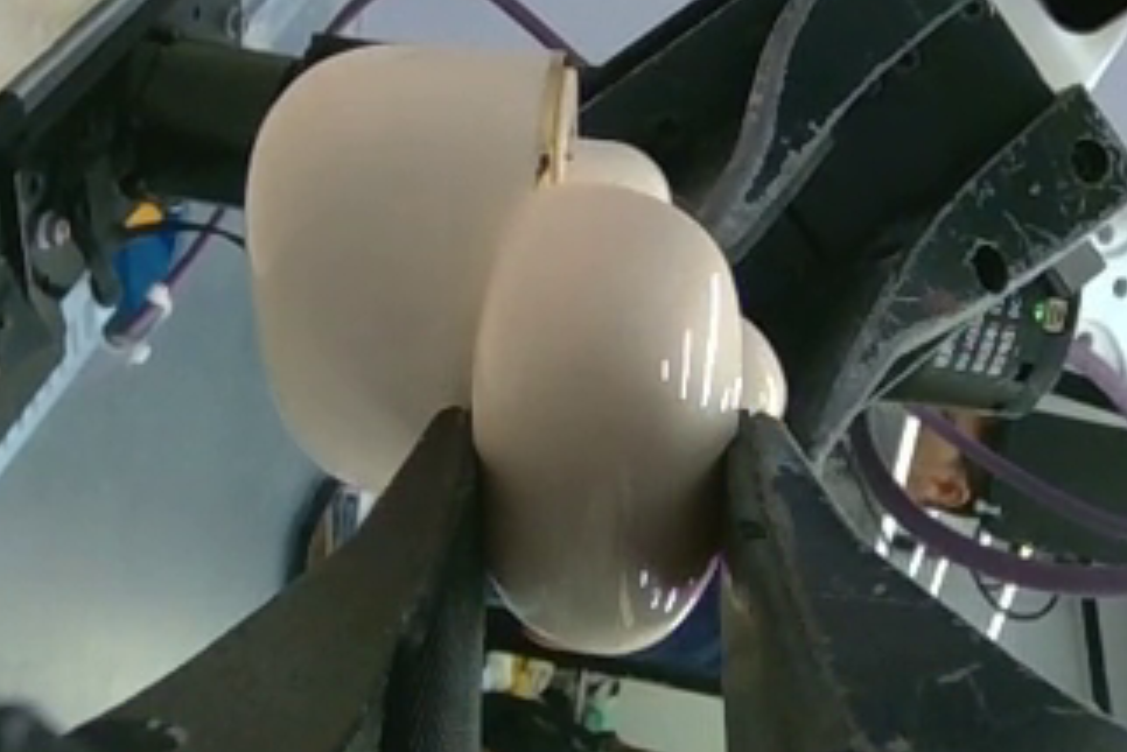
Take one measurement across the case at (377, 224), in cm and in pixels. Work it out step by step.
Actual size ≈ 4.1 cm
Endpoints: (304, 445), (437, 46)
Apparent size = √((437 - 304)² + (445 - 46)²) = 421 px
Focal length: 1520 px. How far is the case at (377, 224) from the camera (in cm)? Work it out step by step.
Distance = focal length · actual size / apparent size = 1520 · 4.1 / 421 = 14.8 cm
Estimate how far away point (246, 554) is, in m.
0.88
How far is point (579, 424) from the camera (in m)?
0.12
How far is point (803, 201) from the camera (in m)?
0.23
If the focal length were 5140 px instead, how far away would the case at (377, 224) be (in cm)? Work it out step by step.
Distance = focal length · actual size / apparent size = 5140 · 4.1 / 421 = 50.1 cm
